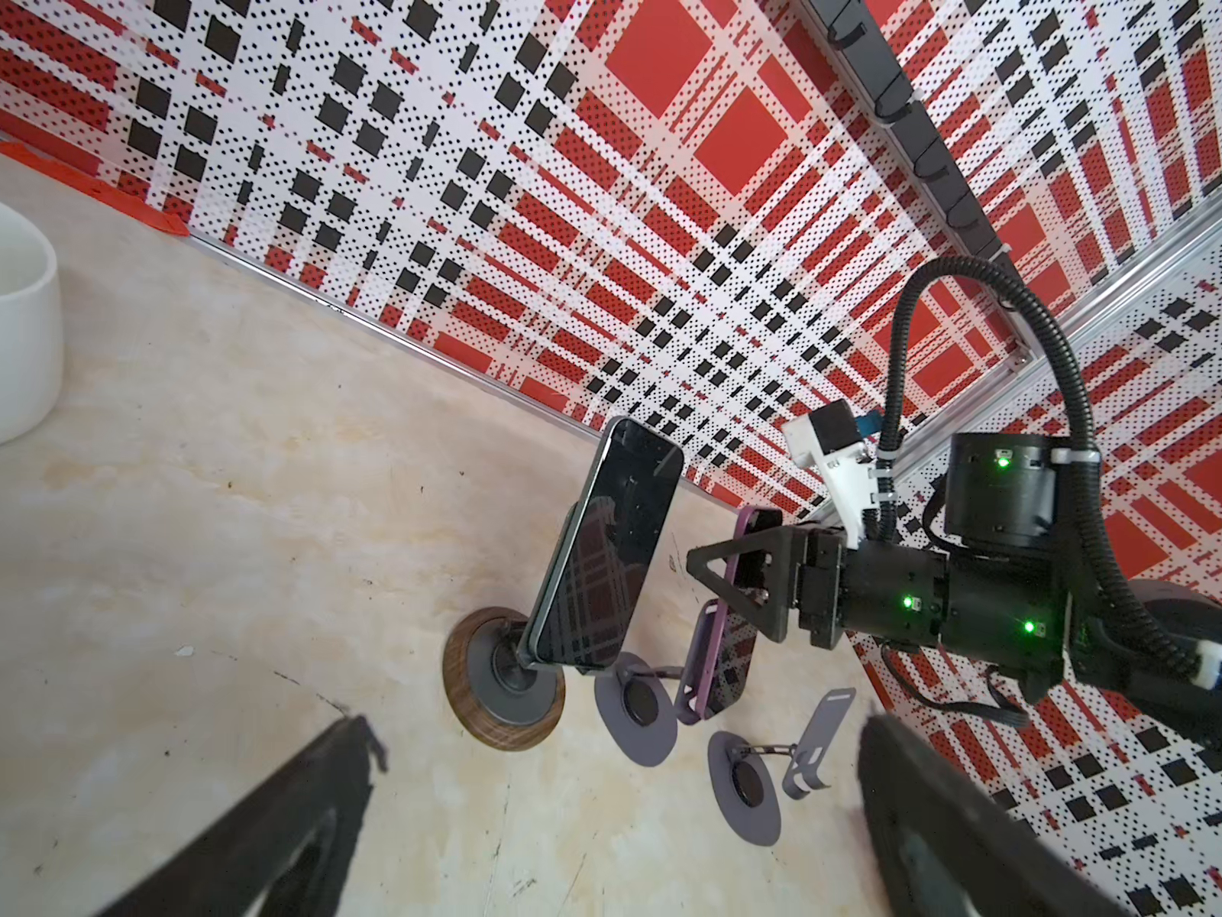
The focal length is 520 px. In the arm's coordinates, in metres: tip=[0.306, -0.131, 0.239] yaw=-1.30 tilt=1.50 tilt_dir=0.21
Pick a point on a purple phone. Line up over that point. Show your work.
Purple phone: pixel (724, 667)
Going straight down, the gripper lands: below the picture
Error right in the picture ≈ 0.203 m
Error up in the picture ≈ 0.183 m
Picture right, in the arm's axes = (cos(yaw), sin(yaw)) = (cos(-1.30), sin(-1.30)) = (0.267, -0.964)
Picture up, in the arm's axes = (-sin(yaw), cos(yaw)) = (0.964, 0.267)
Move = error right × picture right + error up × picture up = 0.203 × (0.267, -0.964) + 0.183 × (0.964, 0.267) = (0.231, -0.147) m
Goal = tip + move = (0.306, -0.131) + (0.231, -0.147) = (0.537, -0.278) m
Length of the move = √(0.231² + (-0.147)²) = 0.274 m
Lined up before the move (within 0.02 m)? 0.274 ≥ 0.02, so no
